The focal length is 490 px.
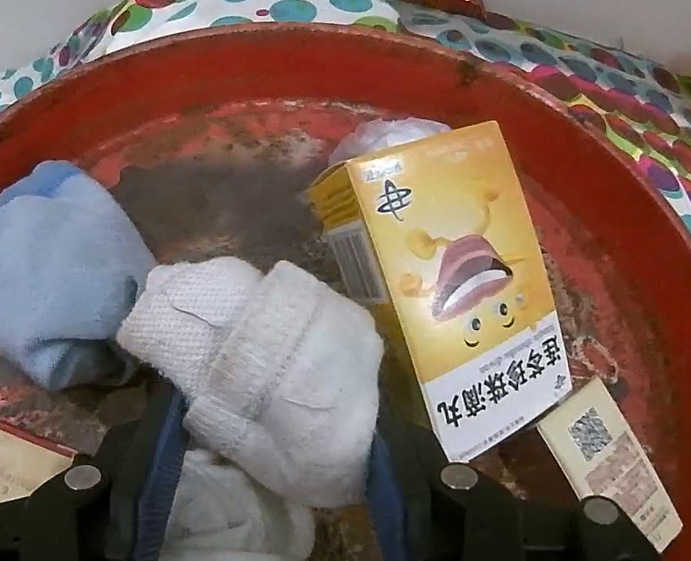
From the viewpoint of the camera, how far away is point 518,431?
0.448ft

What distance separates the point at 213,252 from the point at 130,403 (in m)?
0.063

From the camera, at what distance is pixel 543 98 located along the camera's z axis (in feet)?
0.630

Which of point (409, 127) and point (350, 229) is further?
point (409, 127)

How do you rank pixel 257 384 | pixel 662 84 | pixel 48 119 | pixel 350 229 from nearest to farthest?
pixel 257 384 < pixel 350 229 < pixel 48 119 < pixel 662 84

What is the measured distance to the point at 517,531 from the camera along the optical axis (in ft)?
0.221

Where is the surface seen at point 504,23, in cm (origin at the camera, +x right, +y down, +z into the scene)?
(11.8, -17.6, 30.0)

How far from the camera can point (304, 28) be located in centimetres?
19.9

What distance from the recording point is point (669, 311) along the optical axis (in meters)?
0.172

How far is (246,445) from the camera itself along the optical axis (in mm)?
95

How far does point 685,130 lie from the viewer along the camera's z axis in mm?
275

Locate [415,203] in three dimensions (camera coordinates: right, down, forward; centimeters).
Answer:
(1.8, -1.9, 12.1)

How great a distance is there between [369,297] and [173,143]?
0.128 metres

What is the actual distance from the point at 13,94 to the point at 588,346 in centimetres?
49.3

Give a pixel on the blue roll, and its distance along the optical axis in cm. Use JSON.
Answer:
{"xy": [50, 275], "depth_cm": 11.6}

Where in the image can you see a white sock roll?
(274, 363)

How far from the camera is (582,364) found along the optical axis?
0.172 metres

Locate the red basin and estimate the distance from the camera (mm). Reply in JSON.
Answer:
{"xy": [673, 302], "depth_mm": 170}

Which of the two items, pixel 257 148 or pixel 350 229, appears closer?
pixel 350 229

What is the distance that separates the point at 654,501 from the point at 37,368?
179mm
